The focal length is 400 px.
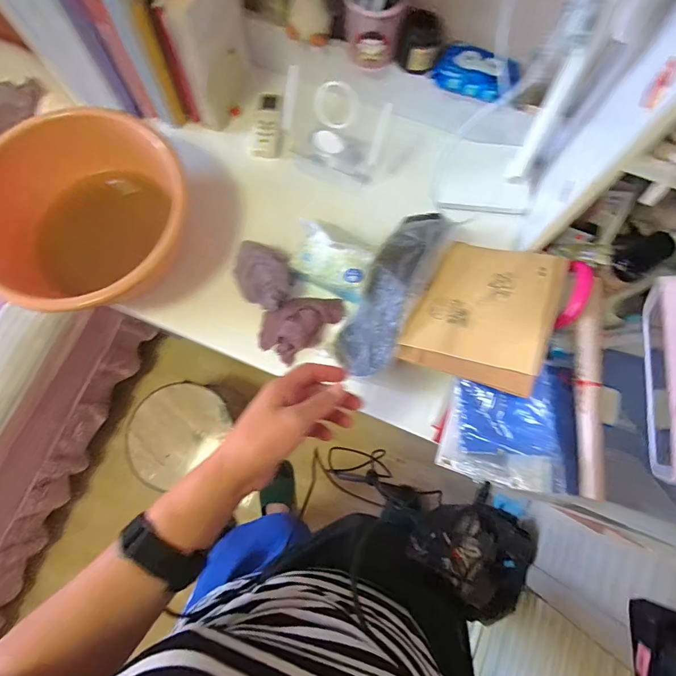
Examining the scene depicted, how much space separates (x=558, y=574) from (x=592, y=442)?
59.3cm

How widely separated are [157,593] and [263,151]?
0.665 meters

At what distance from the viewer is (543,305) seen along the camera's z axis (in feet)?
1.775

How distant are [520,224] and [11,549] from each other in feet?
4.869

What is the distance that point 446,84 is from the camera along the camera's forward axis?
2.000 feet

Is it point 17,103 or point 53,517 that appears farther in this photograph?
point 53,517

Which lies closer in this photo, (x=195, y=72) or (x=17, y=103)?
(x=195, y=72)

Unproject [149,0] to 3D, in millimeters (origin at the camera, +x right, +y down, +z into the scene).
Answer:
(-252, -451, 530)

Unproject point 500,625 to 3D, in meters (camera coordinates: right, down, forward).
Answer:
(0.432, 0.763, 1.054)

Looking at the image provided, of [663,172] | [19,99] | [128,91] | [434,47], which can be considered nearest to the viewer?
[663,172]

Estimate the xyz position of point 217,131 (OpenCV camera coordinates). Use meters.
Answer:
(-0.219, -0.374, 0.719)

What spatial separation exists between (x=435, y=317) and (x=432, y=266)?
82 mm

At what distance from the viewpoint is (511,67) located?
59.7cm

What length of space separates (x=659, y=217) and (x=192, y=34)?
722mm

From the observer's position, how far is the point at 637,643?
322 mm

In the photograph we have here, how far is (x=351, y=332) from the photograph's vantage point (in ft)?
2.021

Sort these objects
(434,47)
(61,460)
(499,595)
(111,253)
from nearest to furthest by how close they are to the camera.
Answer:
1. (434,47)
2. (111,253)
3. (499,595)
4. (61,460)

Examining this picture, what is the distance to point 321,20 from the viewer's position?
630 mm

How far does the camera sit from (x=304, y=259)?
24.40 inches

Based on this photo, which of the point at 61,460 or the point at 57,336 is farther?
the point at 61,460

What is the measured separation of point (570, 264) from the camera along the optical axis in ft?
1.853

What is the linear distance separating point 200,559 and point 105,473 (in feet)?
3.774

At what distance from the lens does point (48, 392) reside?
3.306ft
